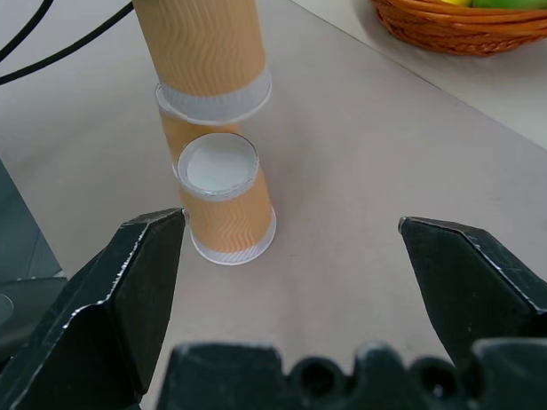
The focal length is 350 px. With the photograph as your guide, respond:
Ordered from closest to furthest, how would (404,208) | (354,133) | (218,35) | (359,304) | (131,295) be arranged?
(131,295), (218,35), (359,304), (404,208), (354,133)

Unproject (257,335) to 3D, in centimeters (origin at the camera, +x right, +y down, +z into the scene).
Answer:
(-1.1, 9.0, 24.3)

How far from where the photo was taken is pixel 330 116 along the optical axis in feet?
1.159

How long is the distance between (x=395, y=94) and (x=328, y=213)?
16.6 centimetres

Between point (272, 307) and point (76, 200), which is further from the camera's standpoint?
point (76, 200)

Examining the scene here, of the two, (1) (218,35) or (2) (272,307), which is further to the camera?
(2) (272,307)

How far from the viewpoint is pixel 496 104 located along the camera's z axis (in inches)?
14.04

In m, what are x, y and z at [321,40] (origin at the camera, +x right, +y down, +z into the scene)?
(0.058, -0.198, 0.419)

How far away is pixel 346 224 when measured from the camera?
0.288m

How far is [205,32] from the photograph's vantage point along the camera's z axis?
0.523 ft

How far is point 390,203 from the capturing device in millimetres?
298

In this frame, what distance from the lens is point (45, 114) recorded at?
1.172 ft

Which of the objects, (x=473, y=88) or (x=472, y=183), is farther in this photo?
(x=473, y=88)

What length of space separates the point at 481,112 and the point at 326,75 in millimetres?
163

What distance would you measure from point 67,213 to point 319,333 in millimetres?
230

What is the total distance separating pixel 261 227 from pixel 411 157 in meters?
0.162

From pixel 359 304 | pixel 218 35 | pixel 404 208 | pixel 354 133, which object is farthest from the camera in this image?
pixel 354 133

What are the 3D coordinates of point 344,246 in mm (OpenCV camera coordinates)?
(56, 33, 278)

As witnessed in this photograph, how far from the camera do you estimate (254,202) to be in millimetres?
235

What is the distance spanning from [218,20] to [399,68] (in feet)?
0.956

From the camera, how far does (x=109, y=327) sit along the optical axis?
58mm

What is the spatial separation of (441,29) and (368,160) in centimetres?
15.9

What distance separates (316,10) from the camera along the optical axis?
1.478 feet
